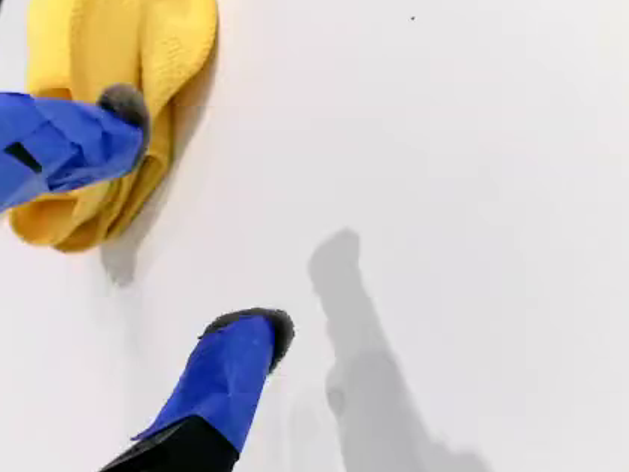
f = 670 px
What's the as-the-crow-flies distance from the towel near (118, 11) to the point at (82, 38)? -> About 1.9 cm.
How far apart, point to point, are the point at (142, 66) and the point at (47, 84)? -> About 3.7 cm.
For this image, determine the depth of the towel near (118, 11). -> About 27.0 cm.
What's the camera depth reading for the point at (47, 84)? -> About 26.7 cm.
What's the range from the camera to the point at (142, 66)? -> About 27.3 cm.
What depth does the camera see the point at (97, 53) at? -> About 26.5 cm.
